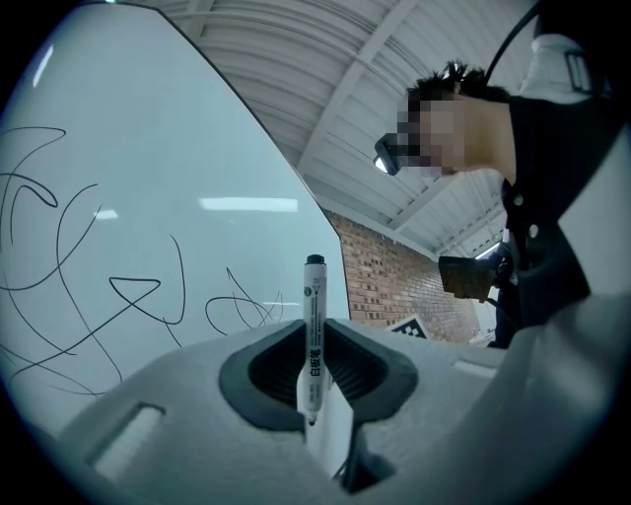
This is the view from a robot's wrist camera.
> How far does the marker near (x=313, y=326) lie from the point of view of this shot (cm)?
~10.0 cm.
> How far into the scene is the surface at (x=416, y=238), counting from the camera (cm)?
~228.1 cm.
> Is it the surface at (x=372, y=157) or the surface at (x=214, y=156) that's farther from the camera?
The surface at (x=372, y=157).
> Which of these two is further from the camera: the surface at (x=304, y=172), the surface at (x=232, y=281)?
The surface at (x=304, y=172).
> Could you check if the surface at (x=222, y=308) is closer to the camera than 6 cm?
No.
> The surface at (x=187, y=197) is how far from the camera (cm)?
~13.2 cm.
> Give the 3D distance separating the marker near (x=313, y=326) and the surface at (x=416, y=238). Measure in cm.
~281.0 cm.
